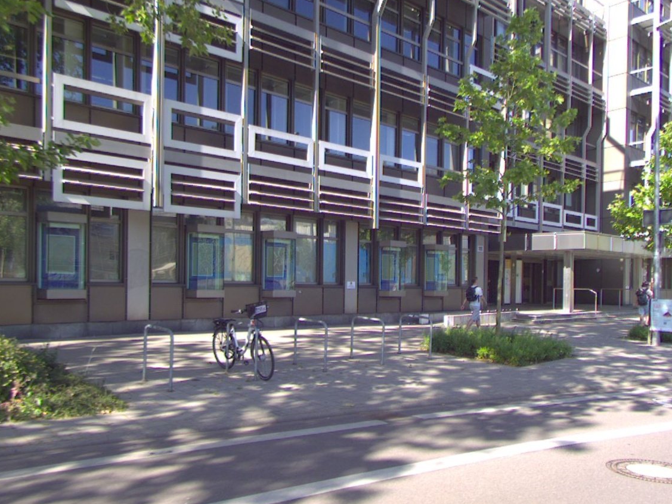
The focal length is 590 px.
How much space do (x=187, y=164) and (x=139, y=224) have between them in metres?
2.09

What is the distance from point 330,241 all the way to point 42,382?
1329 cm

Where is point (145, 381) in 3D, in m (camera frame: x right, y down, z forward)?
(-2.88, 1.87, 8.72)

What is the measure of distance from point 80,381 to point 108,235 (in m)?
8.56

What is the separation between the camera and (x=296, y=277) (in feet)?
60.7

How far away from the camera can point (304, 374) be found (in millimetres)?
9773

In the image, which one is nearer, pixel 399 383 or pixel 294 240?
pixel 399 383

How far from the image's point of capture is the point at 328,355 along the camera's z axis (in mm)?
11913

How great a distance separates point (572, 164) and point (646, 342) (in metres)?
18.8

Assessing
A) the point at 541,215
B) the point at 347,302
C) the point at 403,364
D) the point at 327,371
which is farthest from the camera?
the point at 541,215

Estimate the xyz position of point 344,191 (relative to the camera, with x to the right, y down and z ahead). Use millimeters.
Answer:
(236, -1750, 18185)

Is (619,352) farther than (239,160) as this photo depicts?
No

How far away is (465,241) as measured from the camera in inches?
976

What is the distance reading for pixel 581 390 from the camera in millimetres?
9530

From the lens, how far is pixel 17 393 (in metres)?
6.74

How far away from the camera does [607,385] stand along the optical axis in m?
10.2

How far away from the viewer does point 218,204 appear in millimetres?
16569

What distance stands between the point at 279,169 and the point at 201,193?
2.63 meters

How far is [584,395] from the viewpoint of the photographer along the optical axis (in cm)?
907

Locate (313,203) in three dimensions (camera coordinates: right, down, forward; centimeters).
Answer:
(-67, -134, 1736)

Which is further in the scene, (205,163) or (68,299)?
(205,163)

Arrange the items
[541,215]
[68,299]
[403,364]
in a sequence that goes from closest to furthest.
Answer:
[403,364], [68,299], [541,215]

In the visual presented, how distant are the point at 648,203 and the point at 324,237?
11.0m
